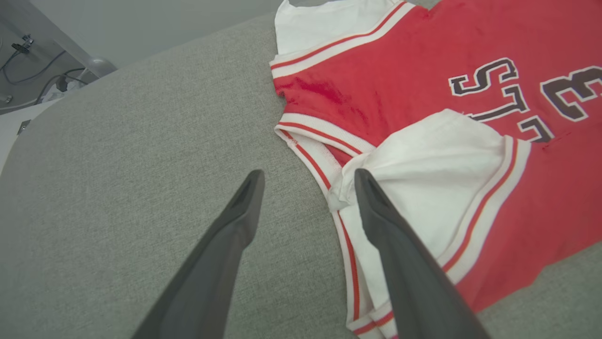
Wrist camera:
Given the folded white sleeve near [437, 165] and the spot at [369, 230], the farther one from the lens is the folded white sleeve near [437, 165].
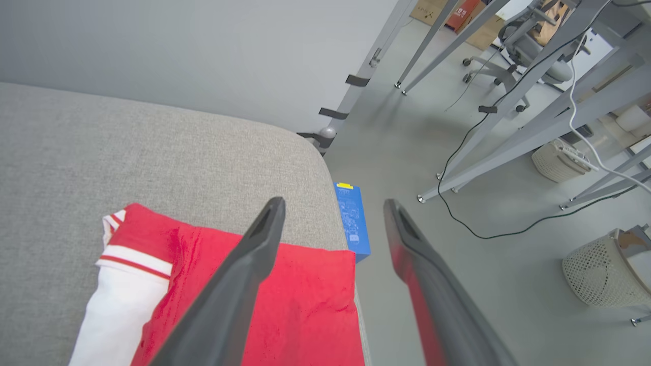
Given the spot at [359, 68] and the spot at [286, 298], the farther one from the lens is the spot at [359, 68].
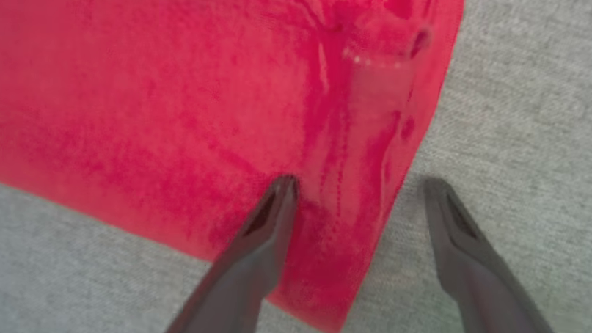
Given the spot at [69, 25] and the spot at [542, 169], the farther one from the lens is the spot at [69, 25].
